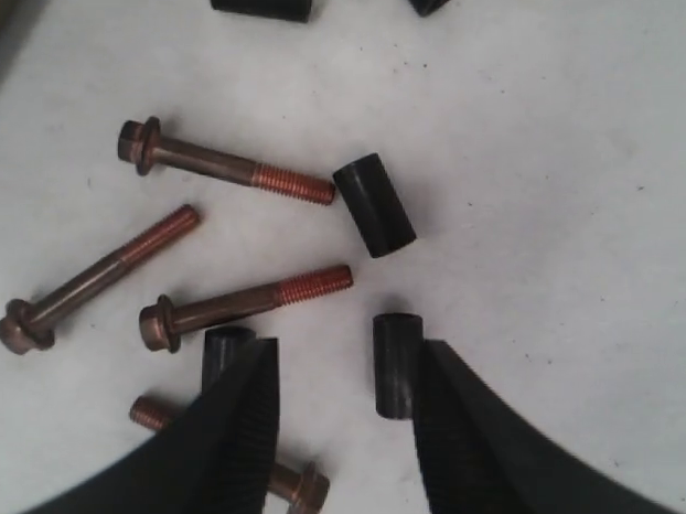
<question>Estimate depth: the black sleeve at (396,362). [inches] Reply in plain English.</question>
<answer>From where the picture was taken, the black sleeve at (396,362) is about 7.1 in away.</answer>
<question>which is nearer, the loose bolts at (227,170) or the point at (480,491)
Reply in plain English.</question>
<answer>Of the loose bolts at (227,170) and the point at (480,491), the camera is closer to the point at (480,491).</answer>
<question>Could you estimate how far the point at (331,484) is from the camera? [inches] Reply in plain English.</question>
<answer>The camera's distance to the point at (331,484) comes out to 7.9 in.</answer>
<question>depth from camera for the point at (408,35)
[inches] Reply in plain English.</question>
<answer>The range from the camera to the point at (408,35) is 7.8 in.</answer>
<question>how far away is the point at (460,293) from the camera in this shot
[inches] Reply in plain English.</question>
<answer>Relative to the camera, the point at (460,293) sits at a depth of 7.9 in.</answer>
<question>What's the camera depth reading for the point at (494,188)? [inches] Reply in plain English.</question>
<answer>The point at (494,188) sits 7.8 in from the camera.</answer>
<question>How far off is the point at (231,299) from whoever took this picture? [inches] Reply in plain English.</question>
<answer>The estimated depth of the point at (231,299) from the camera is 7.4 in.</answer>
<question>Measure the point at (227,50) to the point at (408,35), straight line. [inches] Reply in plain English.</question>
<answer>distance from the point at (227,50) to the point at (408,35) is roughly 2.6 in</answer>
